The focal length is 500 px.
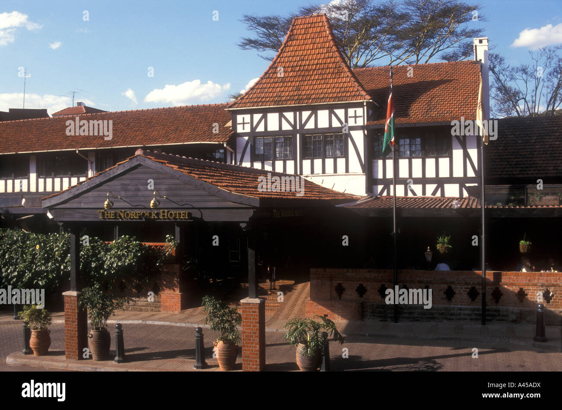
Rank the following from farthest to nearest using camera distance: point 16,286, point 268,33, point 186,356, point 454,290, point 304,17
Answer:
point 268,33, point 304,17, point 16,286, point 454,290, point 186,356

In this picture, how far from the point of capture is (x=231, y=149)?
20.4m

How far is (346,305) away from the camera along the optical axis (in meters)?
13.7

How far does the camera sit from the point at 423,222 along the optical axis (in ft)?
59.5

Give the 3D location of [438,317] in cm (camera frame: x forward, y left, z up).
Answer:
(1327, -420, -300)

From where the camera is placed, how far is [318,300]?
45.8 ft

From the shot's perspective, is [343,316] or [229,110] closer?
[343,316]

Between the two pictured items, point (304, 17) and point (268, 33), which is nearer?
point (304, 17)

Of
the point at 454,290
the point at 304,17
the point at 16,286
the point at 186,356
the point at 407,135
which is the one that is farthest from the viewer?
the point at 304,17

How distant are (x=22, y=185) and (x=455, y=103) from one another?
20.2 meters

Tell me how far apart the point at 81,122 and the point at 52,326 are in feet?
47.9

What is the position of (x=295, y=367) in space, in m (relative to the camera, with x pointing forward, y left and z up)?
(9.66, -0.28, -3.16)

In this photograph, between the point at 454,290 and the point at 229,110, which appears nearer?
the point at 454,290

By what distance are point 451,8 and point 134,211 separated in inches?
1022

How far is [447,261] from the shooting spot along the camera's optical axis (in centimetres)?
1733

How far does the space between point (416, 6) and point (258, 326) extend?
86.5 ft

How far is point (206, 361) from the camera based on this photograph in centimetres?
1023

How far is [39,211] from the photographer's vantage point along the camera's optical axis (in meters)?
20.6

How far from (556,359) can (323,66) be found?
14.8 meters

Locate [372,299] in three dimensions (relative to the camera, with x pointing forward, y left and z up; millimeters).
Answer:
(13734, -2521, -2592)

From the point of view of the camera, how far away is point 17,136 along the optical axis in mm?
25609

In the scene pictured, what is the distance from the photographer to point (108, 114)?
26.4 meters
